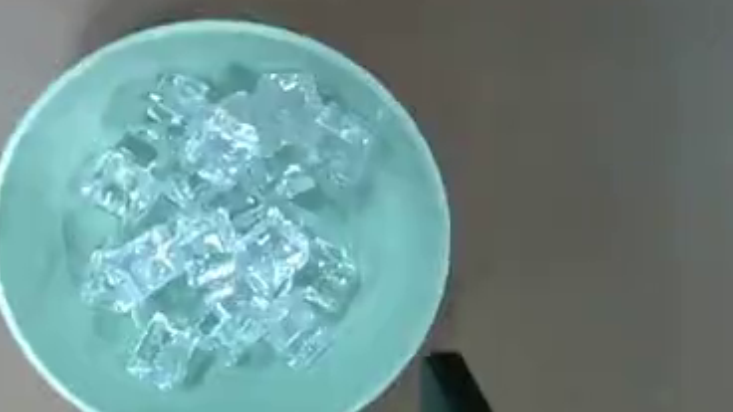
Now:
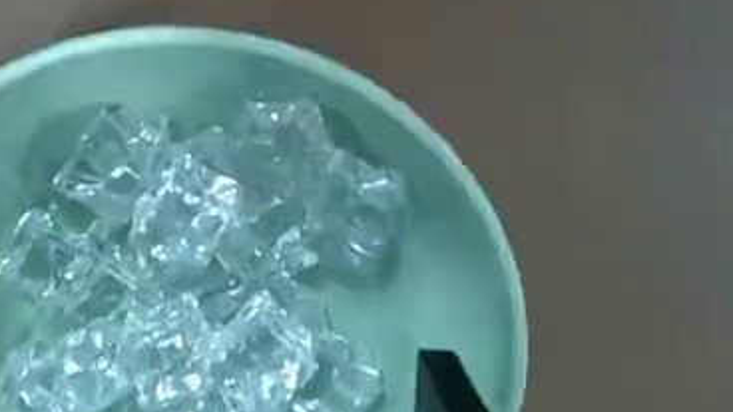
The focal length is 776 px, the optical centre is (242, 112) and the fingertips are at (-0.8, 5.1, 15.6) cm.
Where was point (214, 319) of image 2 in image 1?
[239, 228]
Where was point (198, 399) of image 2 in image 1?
[228, 281]
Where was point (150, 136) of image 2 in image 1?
[195, 97]
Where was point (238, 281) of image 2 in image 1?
[256, 201]
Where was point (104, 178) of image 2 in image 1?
[164, 125]
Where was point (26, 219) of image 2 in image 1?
[107, 157]
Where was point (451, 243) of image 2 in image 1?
[404, 172]
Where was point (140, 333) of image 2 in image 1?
[187, 235]
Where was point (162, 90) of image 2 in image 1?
[206, 63]
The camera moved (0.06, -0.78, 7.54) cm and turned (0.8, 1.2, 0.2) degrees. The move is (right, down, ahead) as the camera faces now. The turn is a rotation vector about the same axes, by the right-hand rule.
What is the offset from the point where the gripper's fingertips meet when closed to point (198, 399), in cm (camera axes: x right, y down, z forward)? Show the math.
Same point in image 1: (228, 281)
Lens distortion: small
Corrected for the turn = (228, 281) rotated by (-0.8, -1.2, -0.2) degrees = (212, 293)
Shift in y = 293 − 399 = -106 px
Pixels from centre = 293 − 112 = 181 px
Depth = (focal length × move down − pixels from centre × move ahead) / shift = (776 × (-0.78) − 181 × 7.54) / (-106) = (-605.28 − 1364.74) / (-106) = -1970.02 / (-106) = 18.6 cm
Right of the camera = (x − centre x) × depth / focal length = (198 − 242) × 18.6 / 776 = -1.1 cm
Down from the camera = (y − centre y) × depth / focal length = (399 − 112) × 18.6 / 776 = 6.9 cm
From the fingertips = (right, down, depth) − fingertips = (-1.1, 6.9, 18.6) − (-0.8, 5.1, 15.6) = (-0.3, 1.8, 3.0) cm
Between the fingers? no
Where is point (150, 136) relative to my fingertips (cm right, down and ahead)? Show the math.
Same point in image 1: (195, 97)
Lens distortion: small
Corrected for the turn = (195, 97) rotated by (-0.8, -1.2, -0.2) degrees = (179, 108)
Shift in x = 179 − 150 = 29 px
Pixels from centre = 179 − 242 = -63 px
Depth = (focal length × move right − pixels from centre × move ahead) / shift = (776 × 0.06 − (-63) × 7.54) / 29 = (46.56 − (-475.02)) / 29 = 521.58 / 29 = 18.0 cm
Right of the camera = (x − centre x) × depth / focal length = (150 − 242) × 18.0 / 776 = -2.1 cm
Down from the camera = (y − centre y) × depth / focal length = (136 − 112) × 18.0 / 776 = 0.6 cm
From the fingertips = (right, down, depth) − fingertips = (-2.1, 0.6, 18.0) − (-0.8, 5.1, 15.6) = (-1.3, -4.5, 2.4) cm
Between the fingers? no
